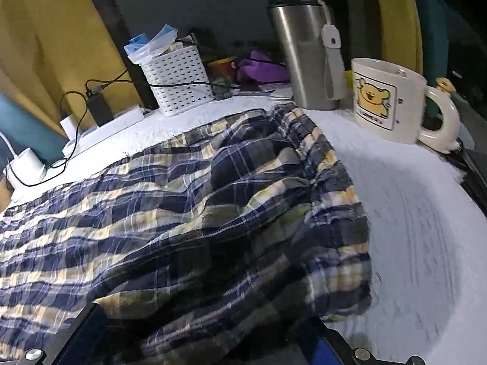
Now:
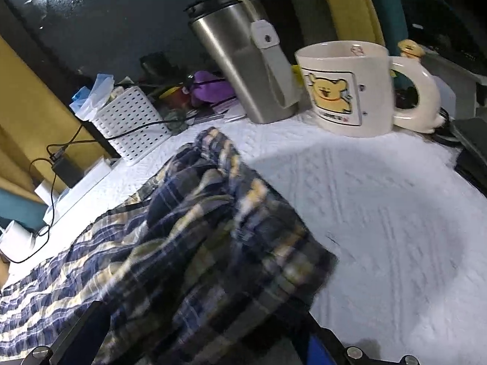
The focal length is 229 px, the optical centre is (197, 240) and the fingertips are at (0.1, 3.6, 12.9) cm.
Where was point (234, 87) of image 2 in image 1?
[290, 71]
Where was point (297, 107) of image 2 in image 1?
[339, 104]
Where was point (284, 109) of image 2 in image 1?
[328, 101]
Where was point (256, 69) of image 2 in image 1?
[315, 62]
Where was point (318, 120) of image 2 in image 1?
[356, 117]
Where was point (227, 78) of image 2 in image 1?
[286, 62]
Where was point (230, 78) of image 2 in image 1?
[290, 63]
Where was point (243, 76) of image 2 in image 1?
[301, 64]
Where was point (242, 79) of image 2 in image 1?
[300, 67]
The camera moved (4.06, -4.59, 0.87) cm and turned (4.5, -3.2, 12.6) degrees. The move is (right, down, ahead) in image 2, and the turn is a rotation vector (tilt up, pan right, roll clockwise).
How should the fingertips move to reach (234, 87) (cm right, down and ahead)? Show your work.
Match in image 1: (290, 71)
Lens distortion: too large to triangulate
Depth ≈ 22.0 cm
Right of the camera ≈ 4.3 cm
Down from the camera ≈ -17.9 cm
Offset = (right, down, depth) - fingertips = (4.3, -17.9, 22.0) - (0.1, 3.6, 12.9) = (4.2, -21.5, 9.1) cm
Between the fingers? no
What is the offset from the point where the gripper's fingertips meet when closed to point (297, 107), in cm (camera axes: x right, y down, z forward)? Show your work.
Match in image 1: (339, 104)
Lens distortion: too large to triangulate
Depth ≈ 21.8 cm
Right of the camera ≈ 11.9 cm
Down from the camera ≈ -15.8 cm
Offset = (right, down, depth) - fingertips = (11.9, -15.8, 21.8) - (0.1, 3.6, 12.9) = (11.8, -19.4, 8.9) cm
Between the fingers? no
